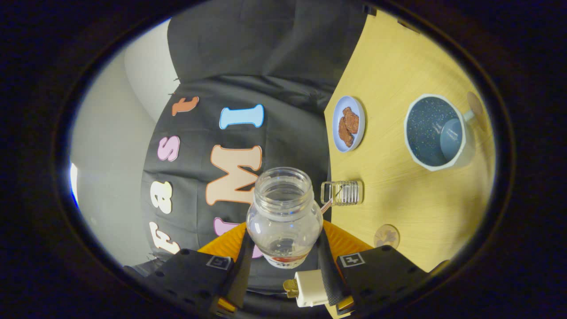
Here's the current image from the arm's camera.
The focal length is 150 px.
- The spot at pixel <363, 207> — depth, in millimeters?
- 332 mm.
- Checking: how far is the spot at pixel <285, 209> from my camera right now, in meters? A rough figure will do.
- 0.09 m.
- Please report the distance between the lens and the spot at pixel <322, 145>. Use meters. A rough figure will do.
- 0.75 m.
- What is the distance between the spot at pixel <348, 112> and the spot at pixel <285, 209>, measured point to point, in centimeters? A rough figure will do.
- 46 cm.
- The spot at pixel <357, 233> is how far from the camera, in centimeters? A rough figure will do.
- 33 cm.
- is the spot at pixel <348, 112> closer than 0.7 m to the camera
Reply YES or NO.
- YES.
